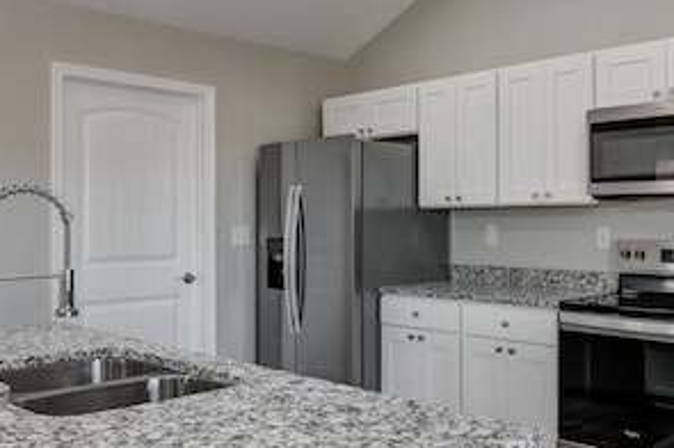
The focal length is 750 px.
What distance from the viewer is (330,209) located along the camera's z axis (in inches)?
161

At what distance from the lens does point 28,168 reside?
395 centimetres

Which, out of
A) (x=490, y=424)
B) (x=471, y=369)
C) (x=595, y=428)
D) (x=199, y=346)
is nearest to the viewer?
(x=490, y=424)

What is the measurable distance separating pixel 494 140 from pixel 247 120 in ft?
5.33

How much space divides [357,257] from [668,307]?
1.64 metres

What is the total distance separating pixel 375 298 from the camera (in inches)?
161

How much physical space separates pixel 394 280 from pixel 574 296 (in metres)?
1.01

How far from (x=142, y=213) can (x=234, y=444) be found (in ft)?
10.5

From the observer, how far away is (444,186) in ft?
13.4

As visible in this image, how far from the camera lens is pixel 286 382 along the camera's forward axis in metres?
1.79

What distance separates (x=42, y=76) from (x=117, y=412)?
2.83m

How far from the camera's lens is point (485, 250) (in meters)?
4.27

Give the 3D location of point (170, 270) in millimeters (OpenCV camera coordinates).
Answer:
(-900, 255, 4474)

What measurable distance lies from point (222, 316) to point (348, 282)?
0.98 m

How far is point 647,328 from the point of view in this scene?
2.82 metres

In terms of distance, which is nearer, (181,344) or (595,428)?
(595,428)

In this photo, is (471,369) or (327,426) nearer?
(327,426)

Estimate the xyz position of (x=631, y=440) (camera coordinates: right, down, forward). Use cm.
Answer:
(119, 87, 291)

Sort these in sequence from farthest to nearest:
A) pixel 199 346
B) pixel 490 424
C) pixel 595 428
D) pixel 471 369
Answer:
pixel 199 346, pixel 471 369, pixel 595 428, pixel 490 424

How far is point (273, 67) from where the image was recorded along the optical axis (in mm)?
4809

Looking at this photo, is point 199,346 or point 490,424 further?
point 199,346

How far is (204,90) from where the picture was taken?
14.8 feet

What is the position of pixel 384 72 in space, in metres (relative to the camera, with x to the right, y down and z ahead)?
(0.33, -1.00, 4.91)
